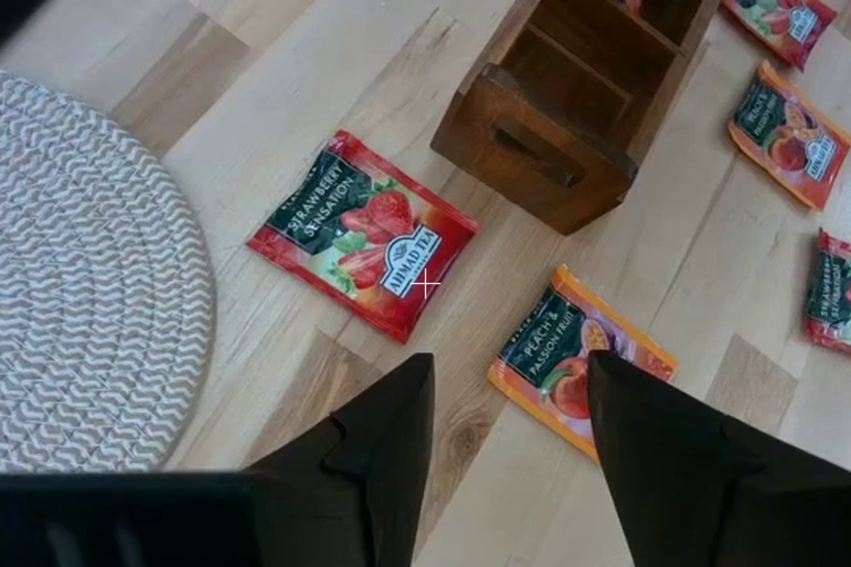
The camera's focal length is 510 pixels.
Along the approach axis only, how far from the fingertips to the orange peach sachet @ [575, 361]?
0.110 metres
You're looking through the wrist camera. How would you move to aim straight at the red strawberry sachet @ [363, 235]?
left 0.055 metres and up 0.003 metres
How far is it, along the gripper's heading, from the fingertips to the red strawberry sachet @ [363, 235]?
0.113 metres
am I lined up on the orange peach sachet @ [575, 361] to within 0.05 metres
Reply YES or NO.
NO
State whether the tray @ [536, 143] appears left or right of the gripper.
right
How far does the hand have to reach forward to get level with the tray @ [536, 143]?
0.106 metres
